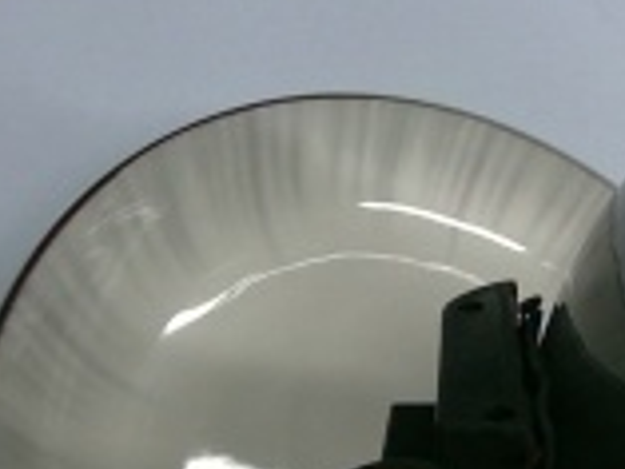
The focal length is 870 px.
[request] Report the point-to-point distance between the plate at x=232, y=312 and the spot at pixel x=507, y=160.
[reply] Somewhere around 7.8 centimeters.
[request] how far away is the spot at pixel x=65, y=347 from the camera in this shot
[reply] Depth: 15.8 centimeters.
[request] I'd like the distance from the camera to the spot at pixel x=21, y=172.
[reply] About 20.0 centimeters from the camera.
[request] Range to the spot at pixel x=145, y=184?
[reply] Somewhere near 17.3 centimeters.
